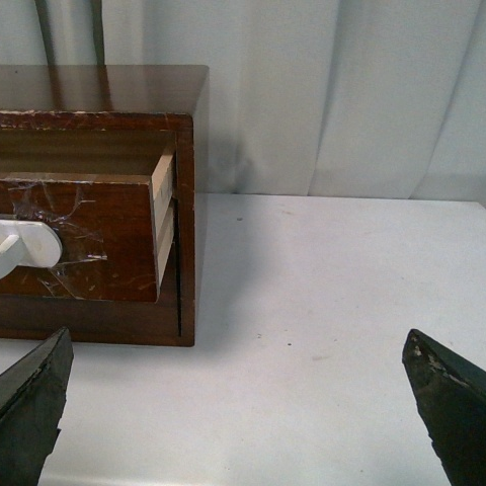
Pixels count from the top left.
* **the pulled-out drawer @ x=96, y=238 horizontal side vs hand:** left
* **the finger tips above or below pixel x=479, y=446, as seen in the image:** above
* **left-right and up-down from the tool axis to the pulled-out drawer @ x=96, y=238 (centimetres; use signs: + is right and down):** [-6, 4]
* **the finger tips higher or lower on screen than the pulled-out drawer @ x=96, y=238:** lower
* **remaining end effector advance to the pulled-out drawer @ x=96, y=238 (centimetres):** 12
